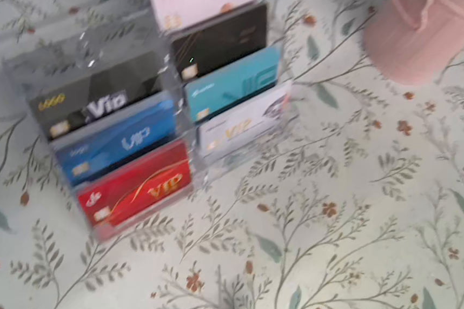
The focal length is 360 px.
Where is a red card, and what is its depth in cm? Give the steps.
Pixel: (112, 199)
Endpoints: (85, 213), (188, 161)
Apparent span = √((188 − 85)² + (213 − 161)²) = 115 px
Real span ≈ 8.4 cm
Depth = focal length × real span ÷ apparent span = 360 × 8.4 ÷ 115 = 26.3 cm
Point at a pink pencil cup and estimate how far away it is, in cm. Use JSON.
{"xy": [433, 17], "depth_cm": 32.8}
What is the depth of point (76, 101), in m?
0.23
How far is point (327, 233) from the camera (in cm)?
33.0
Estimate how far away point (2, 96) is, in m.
0.31
